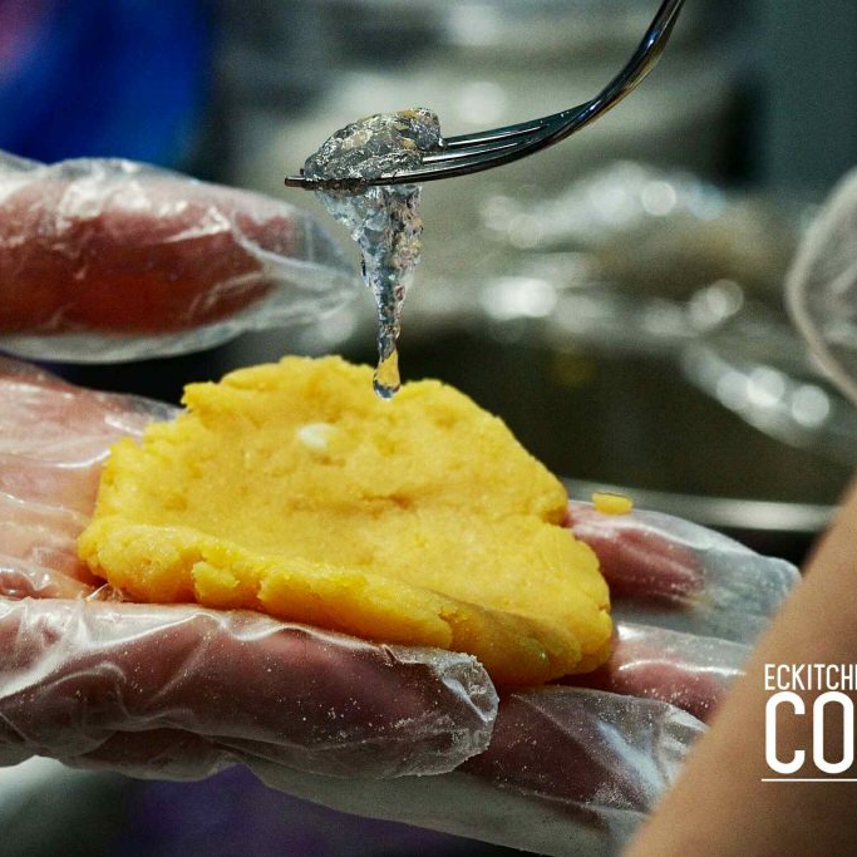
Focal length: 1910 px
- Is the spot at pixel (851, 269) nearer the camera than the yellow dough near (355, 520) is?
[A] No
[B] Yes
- A
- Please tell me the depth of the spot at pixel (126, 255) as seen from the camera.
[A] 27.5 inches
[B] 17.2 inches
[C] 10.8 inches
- C
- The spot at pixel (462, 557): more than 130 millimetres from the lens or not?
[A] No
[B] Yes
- B
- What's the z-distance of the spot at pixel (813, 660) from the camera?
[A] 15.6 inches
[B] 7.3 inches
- B
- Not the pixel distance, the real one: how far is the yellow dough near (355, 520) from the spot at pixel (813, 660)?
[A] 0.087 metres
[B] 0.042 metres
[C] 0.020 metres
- A
